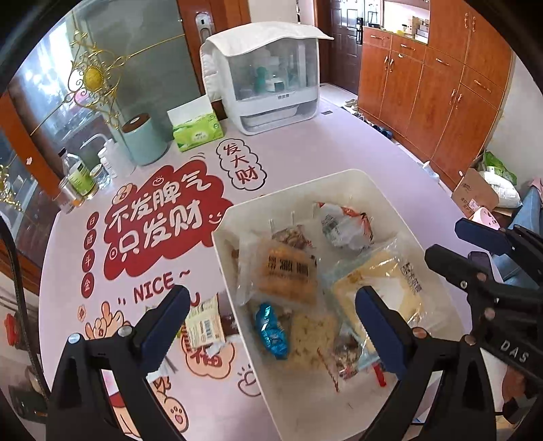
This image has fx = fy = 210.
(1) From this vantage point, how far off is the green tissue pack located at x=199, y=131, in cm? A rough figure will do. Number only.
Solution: 49
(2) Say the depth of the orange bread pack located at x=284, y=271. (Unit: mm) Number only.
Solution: 244
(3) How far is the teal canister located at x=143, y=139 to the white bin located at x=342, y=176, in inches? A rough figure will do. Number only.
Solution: 20
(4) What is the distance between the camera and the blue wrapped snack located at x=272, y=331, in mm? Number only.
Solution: 225
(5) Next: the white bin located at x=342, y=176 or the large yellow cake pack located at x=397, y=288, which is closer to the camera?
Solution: large yellow cake pack
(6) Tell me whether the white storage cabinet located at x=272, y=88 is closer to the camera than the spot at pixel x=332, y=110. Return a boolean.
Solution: True
